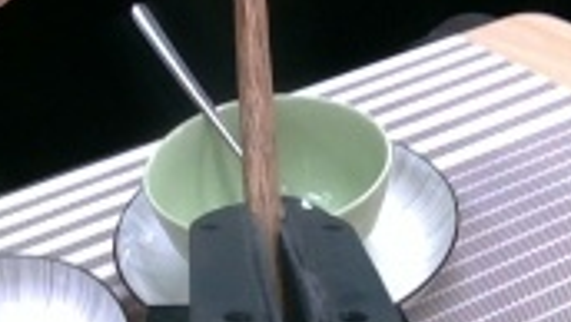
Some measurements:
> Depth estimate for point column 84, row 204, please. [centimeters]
47.4 cm or so.
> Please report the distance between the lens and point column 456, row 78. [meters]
Estimated at 0.559 m.
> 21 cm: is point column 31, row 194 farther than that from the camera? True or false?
true
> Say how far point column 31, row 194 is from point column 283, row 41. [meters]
I get 1.143 m.
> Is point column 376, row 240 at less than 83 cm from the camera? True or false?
true
